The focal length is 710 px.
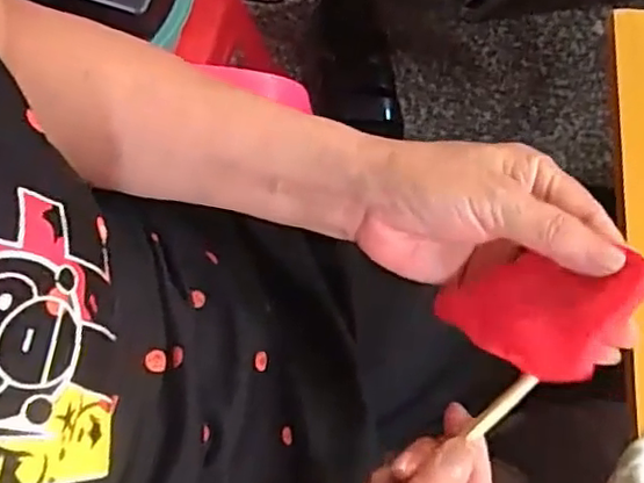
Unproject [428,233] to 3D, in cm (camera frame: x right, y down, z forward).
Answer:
(4.9, -0.4, 32.2)

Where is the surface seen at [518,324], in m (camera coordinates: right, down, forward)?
(0.086, 0.036, 0.310)

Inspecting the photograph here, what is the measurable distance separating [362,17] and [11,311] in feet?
2.760

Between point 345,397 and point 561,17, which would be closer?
point 345,397

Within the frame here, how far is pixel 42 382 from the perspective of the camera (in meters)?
0.232

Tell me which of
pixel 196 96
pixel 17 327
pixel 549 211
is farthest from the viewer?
pixel 196 96

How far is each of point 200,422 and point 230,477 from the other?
0.030m

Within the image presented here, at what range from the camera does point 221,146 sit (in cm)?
33.9

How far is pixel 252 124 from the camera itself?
1.088ft

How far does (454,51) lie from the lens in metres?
0.953

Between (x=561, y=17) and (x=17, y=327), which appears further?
(x=561, y=17)

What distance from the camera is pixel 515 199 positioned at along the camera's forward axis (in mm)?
301

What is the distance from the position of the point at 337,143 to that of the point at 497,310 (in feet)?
0.341

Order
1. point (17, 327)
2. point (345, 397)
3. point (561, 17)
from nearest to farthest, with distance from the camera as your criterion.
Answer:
point (17, 327), point (345, 397), point (561, 17)

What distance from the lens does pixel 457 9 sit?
0.936 meters

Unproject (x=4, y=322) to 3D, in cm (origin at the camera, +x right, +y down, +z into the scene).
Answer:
(-9.3, 2.3, 22.0)

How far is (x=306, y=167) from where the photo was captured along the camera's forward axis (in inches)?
12.93

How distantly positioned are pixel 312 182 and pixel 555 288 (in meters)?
0.119

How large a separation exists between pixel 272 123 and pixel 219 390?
12.9 centimetres

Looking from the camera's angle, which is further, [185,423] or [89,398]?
[185,423]

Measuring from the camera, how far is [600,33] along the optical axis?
3.112ft

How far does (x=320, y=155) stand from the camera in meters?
0.321

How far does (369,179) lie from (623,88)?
0.230 meters
